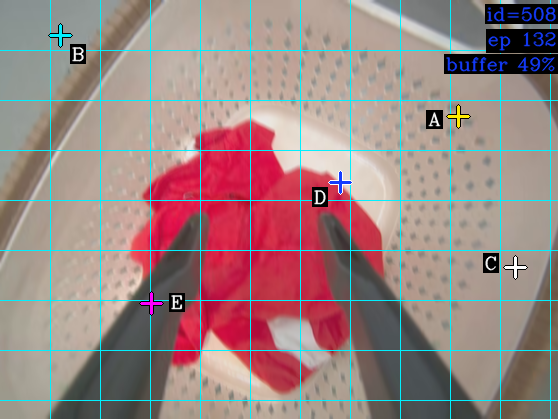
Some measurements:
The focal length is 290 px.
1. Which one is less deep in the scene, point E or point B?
point E
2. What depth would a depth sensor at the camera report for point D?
10.5 in
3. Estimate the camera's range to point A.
6.9 in
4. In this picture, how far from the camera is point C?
5.2 in
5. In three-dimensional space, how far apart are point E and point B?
14.6 in
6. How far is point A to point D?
4.4 in
